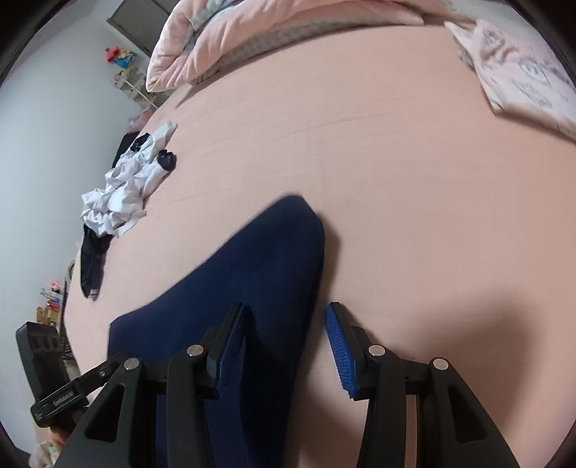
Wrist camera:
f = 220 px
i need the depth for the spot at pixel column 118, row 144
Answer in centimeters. It's about 156.3 cm away.
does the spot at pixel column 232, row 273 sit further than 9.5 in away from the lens No
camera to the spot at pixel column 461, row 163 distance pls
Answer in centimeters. Roughly 10.1 cm.
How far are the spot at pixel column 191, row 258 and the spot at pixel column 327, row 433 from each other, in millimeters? About 169 mm, straight-line.
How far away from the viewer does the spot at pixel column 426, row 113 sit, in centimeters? Around 12.7 cm.
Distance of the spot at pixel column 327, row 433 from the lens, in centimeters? Depth: 8.1 cm.
